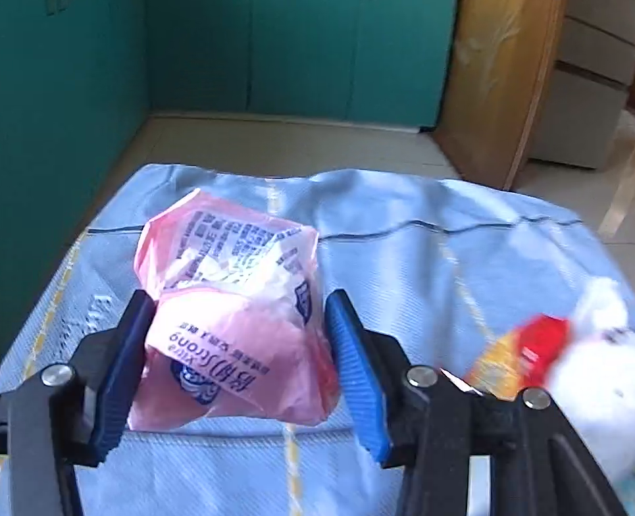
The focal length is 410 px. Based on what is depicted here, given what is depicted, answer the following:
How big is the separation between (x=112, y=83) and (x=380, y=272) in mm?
1163

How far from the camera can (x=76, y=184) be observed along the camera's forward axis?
91.6 cm

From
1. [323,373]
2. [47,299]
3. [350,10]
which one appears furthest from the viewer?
[350,10]

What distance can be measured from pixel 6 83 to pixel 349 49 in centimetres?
130.5

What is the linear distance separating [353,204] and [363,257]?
69 millimetres

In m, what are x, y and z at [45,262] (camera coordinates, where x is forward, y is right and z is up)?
(0.784, -0.622, -0.029)

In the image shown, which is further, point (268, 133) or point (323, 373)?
point (268, 133)

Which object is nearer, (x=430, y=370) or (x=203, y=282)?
(x=430, y=370)

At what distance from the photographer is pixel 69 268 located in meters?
0.26

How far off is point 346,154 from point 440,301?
130.8 centimetres

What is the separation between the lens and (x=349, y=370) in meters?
0.10

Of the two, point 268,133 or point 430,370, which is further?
point 268,133

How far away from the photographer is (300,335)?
101mm

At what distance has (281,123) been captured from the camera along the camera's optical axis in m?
1.68

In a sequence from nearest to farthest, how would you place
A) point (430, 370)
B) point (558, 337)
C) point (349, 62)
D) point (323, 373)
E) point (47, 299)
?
point (430, 370) < point (323, 373) < point (558, 337) < point (47, 299) < point (349, 62)

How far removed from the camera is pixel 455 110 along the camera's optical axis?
157.8cm

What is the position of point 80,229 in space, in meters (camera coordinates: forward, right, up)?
(0.974, -0.646, 0.065)

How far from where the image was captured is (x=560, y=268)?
348mm

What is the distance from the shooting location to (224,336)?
0.313 feet

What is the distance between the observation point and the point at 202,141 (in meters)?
1.47

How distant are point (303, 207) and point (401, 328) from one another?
0.14 m

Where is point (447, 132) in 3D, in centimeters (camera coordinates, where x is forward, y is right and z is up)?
(167.4, 59.5, 52.8)

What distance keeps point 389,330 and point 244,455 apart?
12.6 cm
